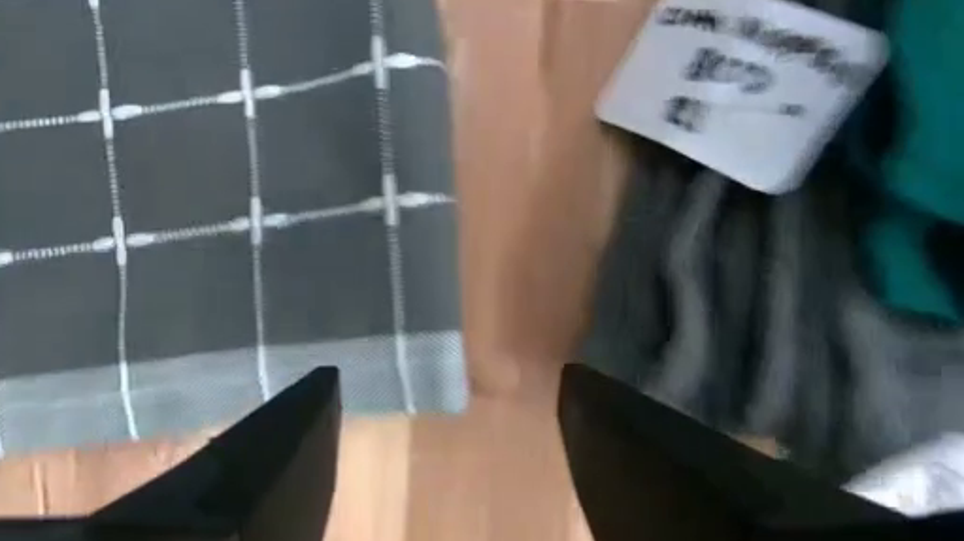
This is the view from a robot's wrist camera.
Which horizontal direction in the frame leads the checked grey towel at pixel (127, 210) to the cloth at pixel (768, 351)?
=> right
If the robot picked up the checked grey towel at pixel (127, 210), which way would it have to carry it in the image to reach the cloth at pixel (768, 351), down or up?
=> down
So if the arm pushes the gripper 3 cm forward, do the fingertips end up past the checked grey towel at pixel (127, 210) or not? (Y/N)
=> N
